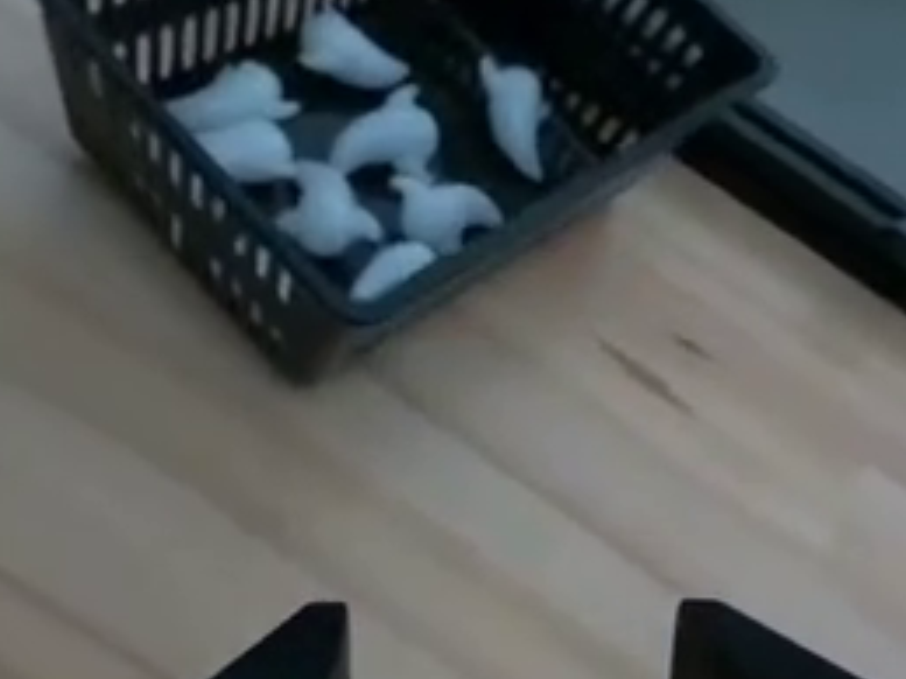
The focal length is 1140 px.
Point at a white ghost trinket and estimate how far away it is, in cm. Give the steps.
Position in the image: (344, 54)
Endpoints: (302, 29), (402, 79)
Apparent size = sqrt((402 - 302)**2 + (79 - 29)**2) = 112 px
Actual size ~ 3.0 cm
Depth = focal length * actual size / apparent size = 1140 * 3.0 / 112 = 30.5 cm
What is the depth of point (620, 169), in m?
0.255
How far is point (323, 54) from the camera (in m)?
0.301
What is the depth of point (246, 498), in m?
0.244
